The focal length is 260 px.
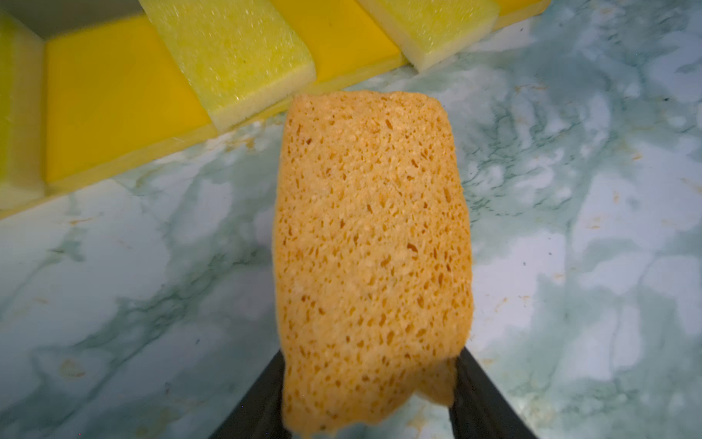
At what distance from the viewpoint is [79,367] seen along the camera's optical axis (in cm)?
13.6

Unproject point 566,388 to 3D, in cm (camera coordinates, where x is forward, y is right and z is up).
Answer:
(13.0, 11.2, -8.2)

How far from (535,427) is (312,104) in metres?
0.178

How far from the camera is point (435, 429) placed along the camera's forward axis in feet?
0.415

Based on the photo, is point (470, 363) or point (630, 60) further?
point (630, 60)

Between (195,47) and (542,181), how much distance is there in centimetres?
23.3

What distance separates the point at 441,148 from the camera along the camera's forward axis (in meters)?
0.104

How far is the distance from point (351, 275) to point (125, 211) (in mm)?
149

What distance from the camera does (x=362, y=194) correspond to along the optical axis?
3.79 inches

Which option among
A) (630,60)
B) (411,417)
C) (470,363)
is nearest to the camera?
(470,363)

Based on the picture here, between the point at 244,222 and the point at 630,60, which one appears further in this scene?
the point at 630,60

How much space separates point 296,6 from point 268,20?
50 millimetres

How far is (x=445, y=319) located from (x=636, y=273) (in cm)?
15.2

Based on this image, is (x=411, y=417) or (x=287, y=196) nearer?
(x=287, y=196)

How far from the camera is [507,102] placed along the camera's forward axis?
0.182 metres

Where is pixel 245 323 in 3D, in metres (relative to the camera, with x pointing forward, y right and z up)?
(0.140, -0.054, -0.050)

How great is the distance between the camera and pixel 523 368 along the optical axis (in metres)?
0.133

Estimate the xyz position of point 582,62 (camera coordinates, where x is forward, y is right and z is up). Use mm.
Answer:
(194, 193, 123)

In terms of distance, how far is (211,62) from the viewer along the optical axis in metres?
0.152

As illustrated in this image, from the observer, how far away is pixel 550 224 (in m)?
0.155

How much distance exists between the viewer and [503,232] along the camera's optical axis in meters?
0.153

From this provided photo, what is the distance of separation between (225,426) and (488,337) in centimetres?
12.8

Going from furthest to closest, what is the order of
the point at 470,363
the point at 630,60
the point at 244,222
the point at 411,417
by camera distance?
1. the point at 630,60
2. the point at 244,222
3. the point at 411,417
4. the point at 470,363
